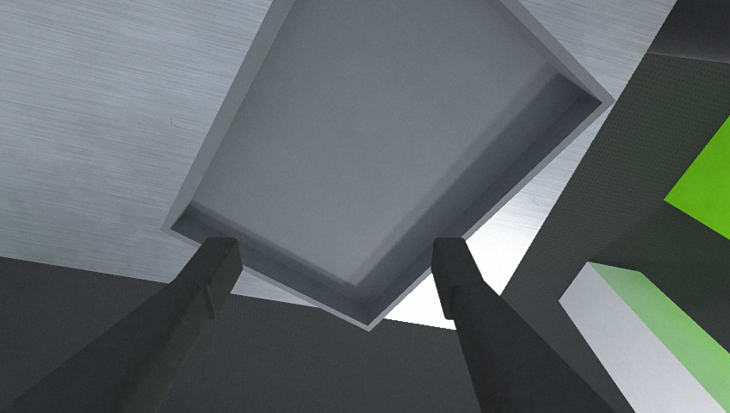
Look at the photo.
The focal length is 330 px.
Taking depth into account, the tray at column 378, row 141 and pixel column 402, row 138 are 21 mm apart.
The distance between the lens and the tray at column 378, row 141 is 289 mm.
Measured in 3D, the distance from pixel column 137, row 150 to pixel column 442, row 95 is 273 mm.
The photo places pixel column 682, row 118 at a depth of 1192 mm.
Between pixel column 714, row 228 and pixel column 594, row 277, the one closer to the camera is pixel column 714, row 228.
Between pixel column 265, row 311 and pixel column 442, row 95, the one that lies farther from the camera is pixel column 265, row 311.
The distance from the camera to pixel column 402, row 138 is 288 mm.
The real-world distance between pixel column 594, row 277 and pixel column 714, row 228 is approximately 442 mm.
